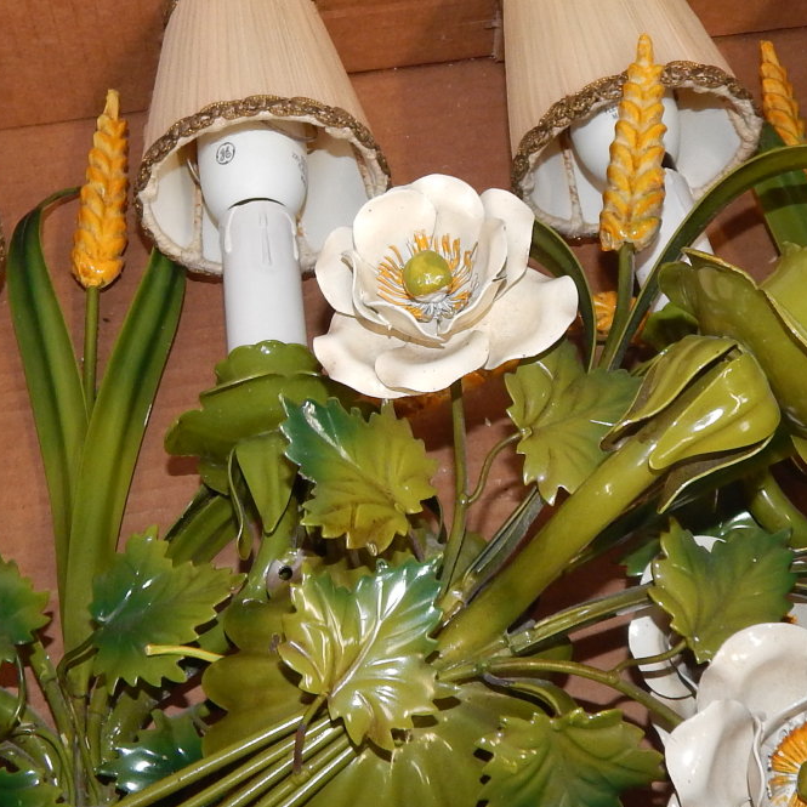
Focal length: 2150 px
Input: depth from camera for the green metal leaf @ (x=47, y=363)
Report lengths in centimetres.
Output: 68.9 centimetres
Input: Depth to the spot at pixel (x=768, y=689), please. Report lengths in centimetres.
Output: 55.0 centimetres
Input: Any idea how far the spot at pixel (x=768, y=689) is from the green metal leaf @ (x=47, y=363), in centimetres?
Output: 26.3 centimetres
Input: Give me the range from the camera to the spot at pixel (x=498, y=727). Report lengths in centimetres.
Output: 57.0 centimetres
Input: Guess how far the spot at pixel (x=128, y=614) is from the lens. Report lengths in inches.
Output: 23.4 inches
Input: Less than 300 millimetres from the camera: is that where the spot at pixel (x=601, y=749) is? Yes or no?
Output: no
